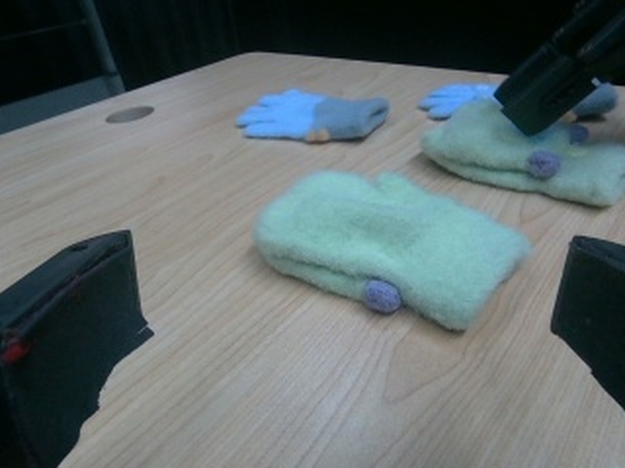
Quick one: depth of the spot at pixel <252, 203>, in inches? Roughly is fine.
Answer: 10 inches
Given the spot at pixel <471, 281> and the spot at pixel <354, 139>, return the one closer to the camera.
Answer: the spot at pixel <471, 281>
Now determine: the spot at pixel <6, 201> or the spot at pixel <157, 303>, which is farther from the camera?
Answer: the spot at pixel <6, 201>
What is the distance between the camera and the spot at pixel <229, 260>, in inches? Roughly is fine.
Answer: 9 inches
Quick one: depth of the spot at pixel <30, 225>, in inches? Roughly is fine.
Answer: 11 inches
